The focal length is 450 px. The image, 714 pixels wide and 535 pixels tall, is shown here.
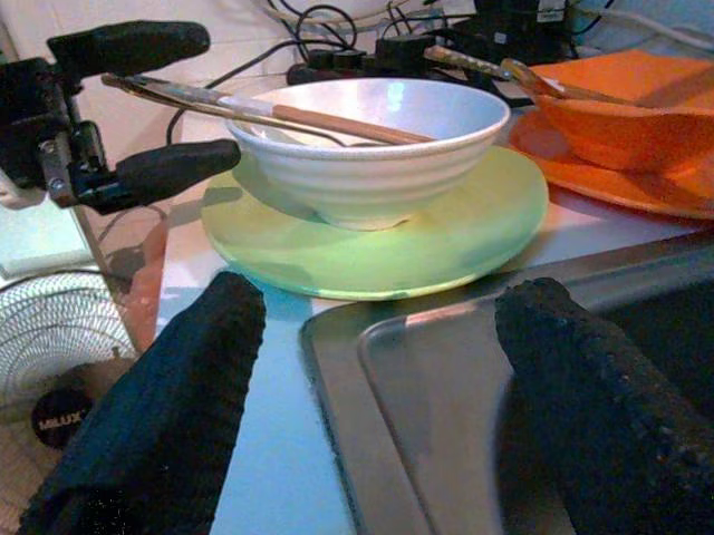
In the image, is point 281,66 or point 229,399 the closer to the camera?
point 229,399

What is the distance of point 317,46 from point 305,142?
507mm

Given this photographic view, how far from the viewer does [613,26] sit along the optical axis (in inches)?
21.55

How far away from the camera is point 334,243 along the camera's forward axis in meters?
0.24

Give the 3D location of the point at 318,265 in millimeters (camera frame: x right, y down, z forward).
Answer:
(-19, 2, 226)

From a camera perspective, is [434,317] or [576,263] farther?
[576,263]

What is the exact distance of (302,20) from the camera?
0.68 metres

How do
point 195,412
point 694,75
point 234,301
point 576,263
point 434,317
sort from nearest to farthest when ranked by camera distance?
1. point 195,412
2. point 234,301
3. point 434,317
4. point 576,263
5. point 694,75

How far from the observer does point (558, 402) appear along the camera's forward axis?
3.04 inches

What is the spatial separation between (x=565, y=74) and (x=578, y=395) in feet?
1.28

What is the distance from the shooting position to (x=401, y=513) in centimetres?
13.0

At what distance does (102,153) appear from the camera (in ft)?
0.73

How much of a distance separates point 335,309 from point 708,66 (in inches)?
14.73

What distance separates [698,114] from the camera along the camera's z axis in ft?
0.81

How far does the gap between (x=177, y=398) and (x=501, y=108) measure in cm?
23.1

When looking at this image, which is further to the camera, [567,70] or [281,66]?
[281,66]

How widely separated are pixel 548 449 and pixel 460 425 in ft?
0.26

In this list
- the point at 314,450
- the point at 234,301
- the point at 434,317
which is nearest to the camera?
the point at 234,301

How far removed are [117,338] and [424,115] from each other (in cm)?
70.0

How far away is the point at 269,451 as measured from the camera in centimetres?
15.2

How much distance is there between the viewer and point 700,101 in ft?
1.14

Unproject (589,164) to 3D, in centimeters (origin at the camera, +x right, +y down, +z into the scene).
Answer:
(17.5, -7.3, 33.4)

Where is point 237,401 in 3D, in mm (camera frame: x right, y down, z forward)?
(-21, 25, 80)
